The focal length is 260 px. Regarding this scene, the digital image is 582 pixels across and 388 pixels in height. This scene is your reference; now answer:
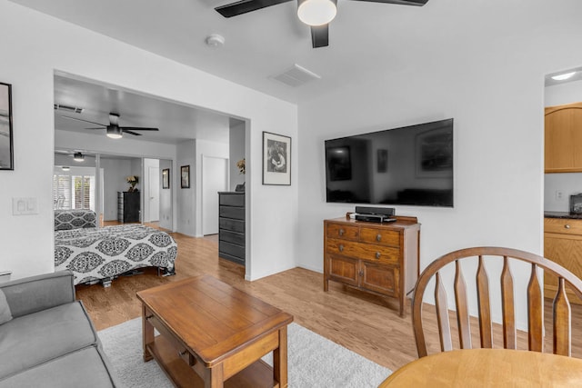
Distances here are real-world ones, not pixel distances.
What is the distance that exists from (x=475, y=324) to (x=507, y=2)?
99.6 inches

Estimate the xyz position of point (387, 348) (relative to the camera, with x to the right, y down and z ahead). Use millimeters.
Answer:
(726, 1159, 1970)

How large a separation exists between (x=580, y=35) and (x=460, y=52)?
0.78 m

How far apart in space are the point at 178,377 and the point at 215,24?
2.48 meters

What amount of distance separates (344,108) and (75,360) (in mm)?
3341

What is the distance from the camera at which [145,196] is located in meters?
7.22

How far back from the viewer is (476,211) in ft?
8.03

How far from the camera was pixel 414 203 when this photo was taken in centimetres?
274

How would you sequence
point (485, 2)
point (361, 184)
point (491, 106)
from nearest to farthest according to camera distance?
point (485, 2)
point (491, 106)
point (361, 184)

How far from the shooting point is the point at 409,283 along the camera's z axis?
2.60 m

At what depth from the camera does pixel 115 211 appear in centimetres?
678

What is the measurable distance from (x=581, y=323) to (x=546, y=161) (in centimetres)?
154

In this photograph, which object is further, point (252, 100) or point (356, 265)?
point (252, 100)

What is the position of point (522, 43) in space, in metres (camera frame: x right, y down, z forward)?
(1.94, -1.27, 2.20)

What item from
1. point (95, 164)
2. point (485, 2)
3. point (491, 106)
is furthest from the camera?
point (95, 164)

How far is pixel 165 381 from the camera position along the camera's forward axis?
163cm

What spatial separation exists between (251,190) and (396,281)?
6.54ft

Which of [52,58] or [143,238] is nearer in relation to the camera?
[52,58]

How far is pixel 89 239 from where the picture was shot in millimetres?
3111

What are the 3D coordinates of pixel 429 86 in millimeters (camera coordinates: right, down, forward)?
(1427, -1104, 2705)

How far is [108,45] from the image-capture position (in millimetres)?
2238

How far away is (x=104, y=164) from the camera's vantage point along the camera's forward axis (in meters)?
6.33

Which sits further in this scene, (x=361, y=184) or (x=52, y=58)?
(x=361, y=184)
